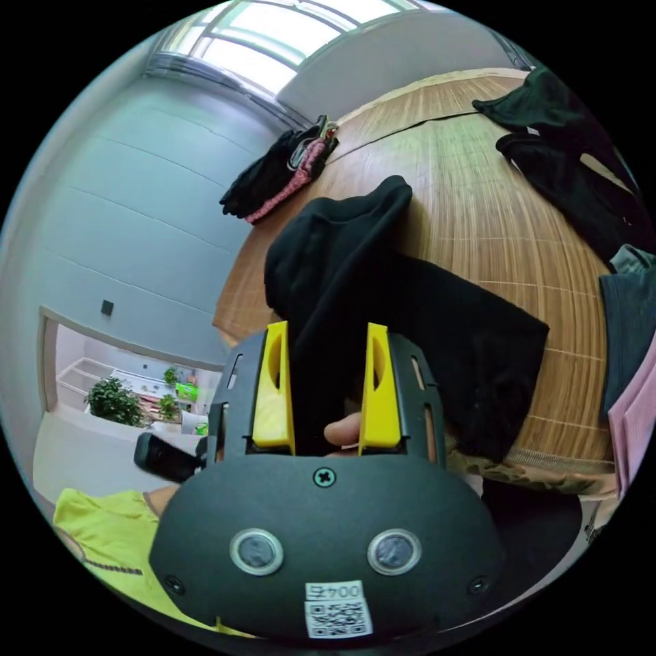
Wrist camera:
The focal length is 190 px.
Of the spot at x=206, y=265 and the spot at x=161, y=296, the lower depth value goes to the spot at x=161, y=296.
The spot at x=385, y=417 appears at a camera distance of 0.07m.
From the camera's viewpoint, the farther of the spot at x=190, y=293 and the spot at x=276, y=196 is the spot at x=190, y=293.
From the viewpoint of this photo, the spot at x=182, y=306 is 1.27m away.
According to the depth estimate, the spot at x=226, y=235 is 1.40m from the camera.
